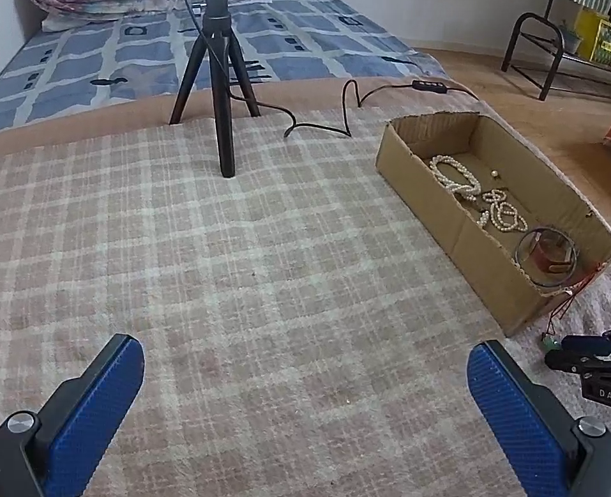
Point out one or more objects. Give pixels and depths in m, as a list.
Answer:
- checked blanket (172,241): 0.351 m

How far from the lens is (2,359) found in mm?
243

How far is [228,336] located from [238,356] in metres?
0.02

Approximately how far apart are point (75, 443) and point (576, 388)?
1.226 ft

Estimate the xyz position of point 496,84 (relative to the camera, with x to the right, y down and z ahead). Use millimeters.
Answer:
(921, -777, 1611)

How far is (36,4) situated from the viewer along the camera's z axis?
0.72 metres

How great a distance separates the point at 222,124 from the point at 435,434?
36.7cm

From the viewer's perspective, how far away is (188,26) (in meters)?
0.83

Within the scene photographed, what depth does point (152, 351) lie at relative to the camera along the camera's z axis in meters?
0.28

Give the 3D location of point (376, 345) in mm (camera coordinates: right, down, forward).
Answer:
(55, 77, 300)

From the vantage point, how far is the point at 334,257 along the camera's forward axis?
357 millimetres

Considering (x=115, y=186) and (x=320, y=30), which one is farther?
(x=320, y=30)

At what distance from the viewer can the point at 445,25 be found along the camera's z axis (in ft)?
5.69

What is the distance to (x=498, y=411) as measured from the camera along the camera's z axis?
0.09 metres

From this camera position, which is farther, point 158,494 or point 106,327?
point 106,327

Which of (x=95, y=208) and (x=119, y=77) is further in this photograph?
(x=119, y=77)

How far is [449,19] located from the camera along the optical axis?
1714 mm

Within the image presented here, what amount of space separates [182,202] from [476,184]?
0.33 m
